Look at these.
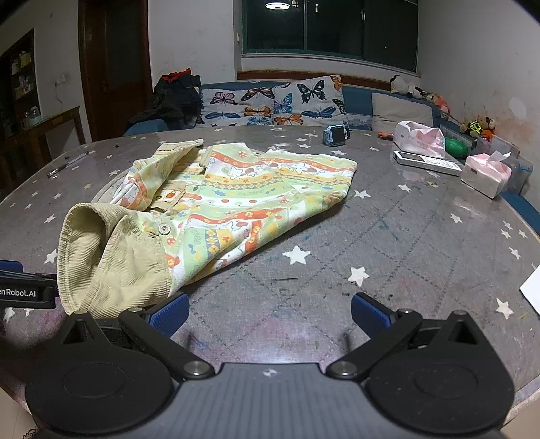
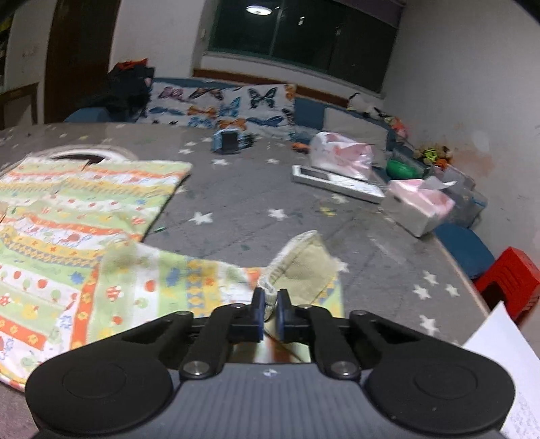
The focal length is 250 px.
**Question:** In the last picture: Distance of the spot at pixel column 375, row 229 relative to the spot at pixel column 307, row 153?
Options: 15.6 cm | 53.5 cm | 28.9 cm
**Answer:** 28.9 cm

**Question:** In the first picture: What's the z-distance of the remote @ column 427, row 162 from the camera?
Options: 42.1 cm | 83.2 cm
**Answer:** 42.1 cm

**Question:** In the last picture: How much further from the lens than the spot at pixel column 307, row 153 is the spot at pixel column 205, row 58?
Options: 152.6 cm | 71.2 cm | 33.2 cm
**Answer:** 152.6 cm

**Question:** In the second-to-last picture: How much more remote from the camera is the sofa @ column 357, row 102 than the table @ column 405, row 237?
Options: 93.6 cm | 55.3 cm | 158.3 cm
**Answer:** 158.3 cm

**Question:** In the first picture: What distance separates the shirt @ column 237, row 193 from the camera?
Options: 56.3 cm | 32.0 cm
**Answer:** 32.0 cm

